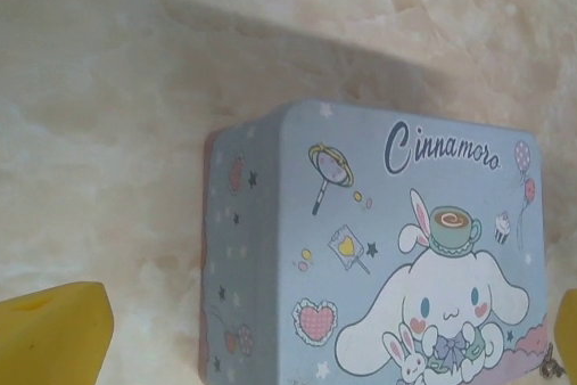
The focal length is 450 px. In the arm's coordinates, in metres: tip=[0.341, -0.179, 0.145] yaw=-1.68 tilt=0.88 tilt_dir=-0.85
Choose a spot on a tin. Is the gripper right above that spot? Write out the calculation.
Tin: at (372, 255)
Spot straight below the gripper: (144, 259)
Gap right in the picture ≈ 0.062 m
Gap up in the picture ≈ 0.004 m
Picture right, in the arm's axes = (cos(yaw), sin(yaw)) = (cos(-1.68), sin(-1.68)) = (-0.109, -0.994)
Picture up, in the arm's axes = (-sin(yaw), cos(yaw)) = (0.994, -0.109)
Move = gap right × picture right + gap up × picture up = 0.062 × (-0.109, -0.994) + 0.004 × (0.994, -0.109) = (-0.003, -0.062) m
Target = tip + move = (0.341, -0.179) + (-0.003, -0.062) = (0.338, -0.241) m
Distance to move = √((-0.003)² + (-0.062)²) = 0.062 m
Lined up (within 0.02 m)? 0.062 ≥ 0.02, so no
